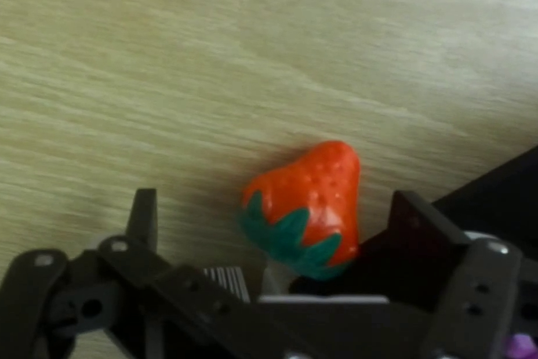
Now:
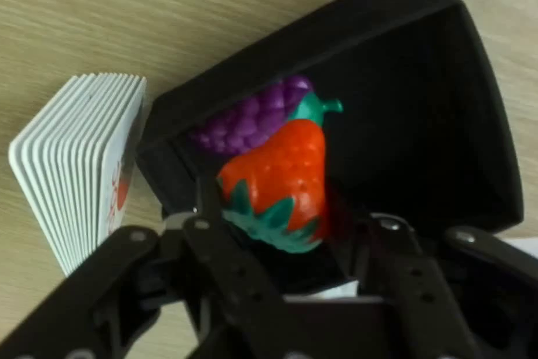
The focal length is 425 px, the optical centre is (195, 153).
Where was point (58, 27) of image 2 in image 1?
hidden
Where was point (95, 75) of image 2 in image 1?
hidden
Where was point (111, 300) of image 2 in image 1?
on the gripper
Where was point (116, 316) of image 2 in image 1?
on the gripper
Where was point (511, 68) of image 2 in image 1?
out of view
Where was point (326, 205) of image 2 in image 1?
on the gripper
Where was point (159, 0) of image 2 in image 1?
hidden
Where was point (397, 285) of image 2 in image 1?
on the gripper
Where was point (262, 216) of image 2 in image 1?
moved
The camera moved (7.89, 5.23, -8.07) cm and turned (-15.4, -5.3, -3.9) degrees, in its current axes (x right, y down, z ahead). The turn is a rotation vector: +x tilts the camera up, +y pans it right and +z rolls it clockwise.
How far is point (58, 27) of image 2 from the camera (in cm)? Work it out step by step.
Same point in image 1: hidden, so can't triangulate
Depth by eye: about 25.9 cm
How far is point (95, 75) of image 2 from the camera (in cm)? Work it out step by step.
Same point in image 1: hidden, so can't triangulate
Depth by eye: about 27.2 cm
